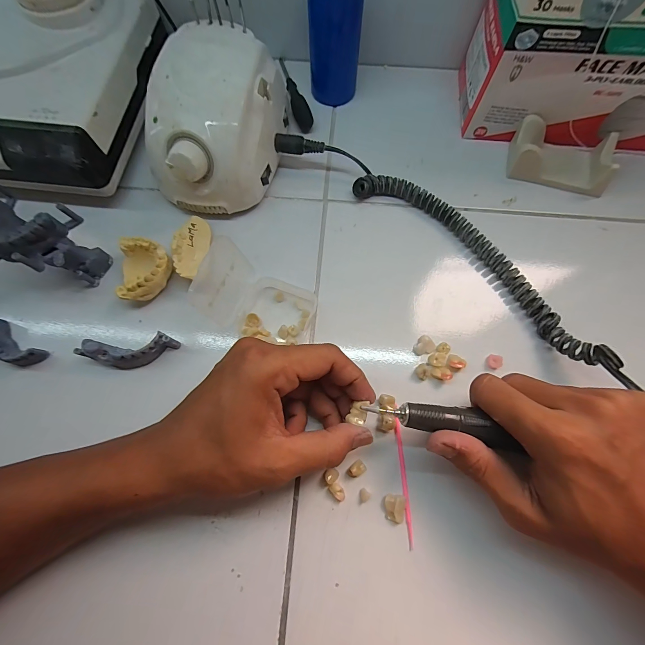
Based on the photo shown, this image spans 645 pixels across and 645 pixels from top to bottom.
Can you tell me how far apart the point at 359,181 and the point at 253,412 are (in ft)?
0.760

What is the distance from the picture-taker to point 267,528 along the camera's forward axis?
22.2 cm

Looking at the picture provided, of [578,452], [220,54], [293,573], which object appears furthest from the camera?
[220,54]

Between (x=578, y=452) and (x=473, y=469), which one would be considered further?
(x=473, y=469)

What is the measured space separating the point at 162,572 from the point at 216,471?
4.51 inches

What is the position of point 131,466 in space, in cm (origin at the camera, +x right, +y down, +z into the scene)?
(-11.0, 8.3, 17.9)

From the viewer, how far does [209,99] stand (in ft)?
0.794

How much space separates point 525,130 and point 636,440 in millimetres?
275

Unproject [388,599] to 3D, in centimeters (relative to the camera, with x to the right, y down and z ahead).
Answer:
(4.4, 18.5, 20.8)

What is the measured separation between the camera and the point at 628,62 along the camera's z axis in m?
0.243

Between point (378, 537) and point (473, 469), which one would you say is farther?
point (378, 537)

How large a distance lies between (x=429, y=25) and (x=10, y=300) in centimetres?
57.3

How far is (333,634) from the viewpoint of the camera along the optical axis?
0.666 ft

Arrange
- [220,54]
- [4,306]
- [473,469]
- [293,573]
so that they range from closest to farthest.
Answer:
[473,469] → [293,573] → [220,54] → [4,306]

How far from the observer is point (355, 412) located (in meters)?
0.216

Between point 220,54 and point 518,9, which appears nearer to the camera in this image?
point 518,9

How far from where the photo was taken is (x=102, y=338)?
264 mm

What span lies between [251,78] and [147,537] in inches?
14.05

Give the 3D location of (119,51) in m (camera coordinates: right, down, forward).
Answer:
(-0.181, -0.241, 0.277)

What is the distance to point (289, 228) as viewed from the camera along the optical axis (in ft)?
0.979

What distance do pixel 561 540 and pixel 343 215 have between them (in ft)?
0.923

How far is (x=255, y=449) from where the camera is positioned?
0.178 meters

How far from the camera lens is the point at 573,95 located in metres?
0.270
